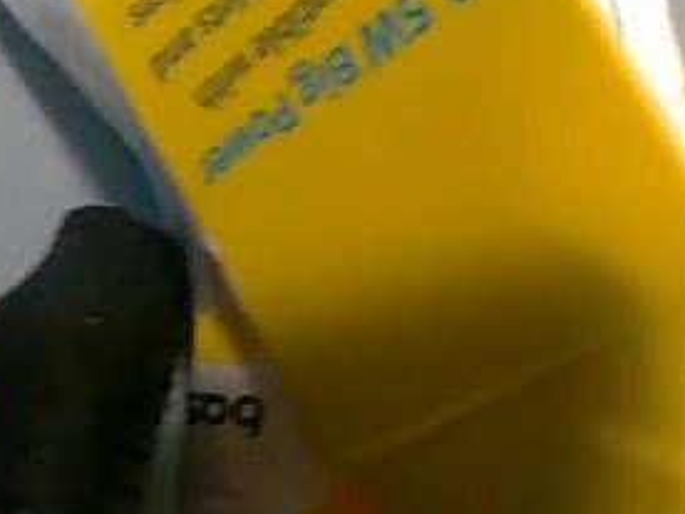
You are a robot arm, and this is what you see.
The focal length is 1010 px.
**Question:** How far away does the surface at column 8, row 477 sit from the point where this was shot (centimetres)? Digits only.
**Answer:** 6.6

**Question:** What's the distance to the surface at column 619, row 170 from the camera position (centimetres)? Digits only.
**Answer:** 6.2

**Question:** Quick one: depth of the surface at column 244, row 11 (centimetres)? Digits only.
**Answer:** 7.3

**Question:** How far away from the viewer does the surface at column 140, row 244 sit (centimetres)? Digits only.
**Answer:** 8.2

